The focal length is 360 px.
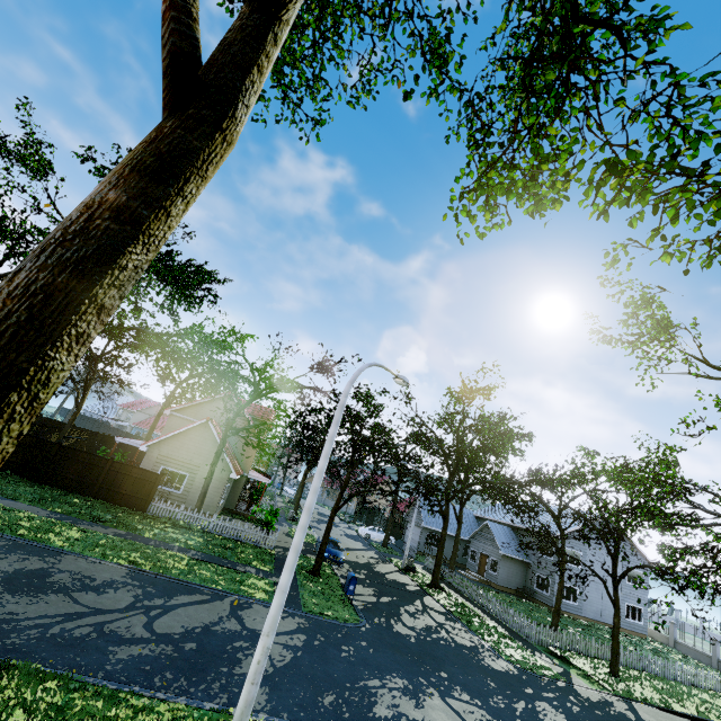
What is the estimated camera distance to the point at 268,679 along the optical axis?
9.55m

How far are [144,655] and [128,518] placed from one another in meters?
12.4

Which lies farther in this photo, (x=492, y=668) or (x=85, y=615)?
(x=492, y=668)

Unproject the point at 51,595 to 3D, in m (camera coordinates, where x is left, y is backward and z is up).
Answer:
(8.81, -10.27, -6.69)

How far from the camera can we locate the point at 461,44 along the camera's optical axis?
43.6ft

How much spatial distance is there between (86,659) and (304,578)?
12.5m

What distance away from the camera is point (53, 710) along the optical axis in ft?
21.4

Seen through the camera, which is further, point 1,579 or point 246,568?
point 246,568

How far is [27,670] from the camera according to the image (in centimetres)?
725

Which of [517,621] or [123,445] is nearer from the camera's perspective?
[517,621]

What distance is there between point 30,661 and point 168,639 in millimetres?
3155

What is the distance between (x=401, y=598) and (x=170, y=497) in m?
16.8

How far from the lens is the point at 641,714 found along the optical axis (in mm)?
15367

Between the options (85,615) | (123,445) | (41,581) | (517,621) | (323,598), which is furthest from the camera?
(123,445)

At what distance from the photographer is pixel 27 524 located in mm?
14641

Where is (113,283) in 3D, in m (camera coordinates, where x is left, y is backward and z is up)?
(2.91, -4.25, 0.91)

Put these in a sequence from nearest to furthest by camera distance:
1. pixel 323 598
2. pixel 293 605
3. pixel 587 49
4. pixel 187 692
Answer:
pixel 187 692
pixel 587 49
pixel 293 605
pixel 323 598

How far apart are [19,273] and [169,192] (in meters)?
1.87

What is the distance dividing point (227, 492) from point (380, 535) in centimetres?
2282

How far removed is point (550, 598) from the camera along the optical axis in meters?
32.2

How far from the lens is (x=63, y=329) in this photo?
3.84 meters

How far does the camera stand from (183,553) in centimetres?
1681

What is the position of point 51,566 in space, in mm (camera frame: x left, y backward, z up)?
(10300, -12008, -6848)
